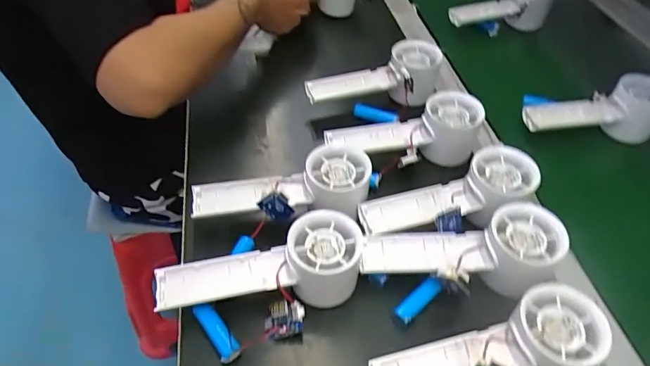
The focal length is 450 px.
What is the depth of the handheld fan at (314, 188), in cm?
40.4
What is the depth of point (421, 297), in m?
0.351
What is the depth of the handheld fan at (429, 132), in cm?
47.1
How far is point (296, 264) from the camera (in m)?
0.321
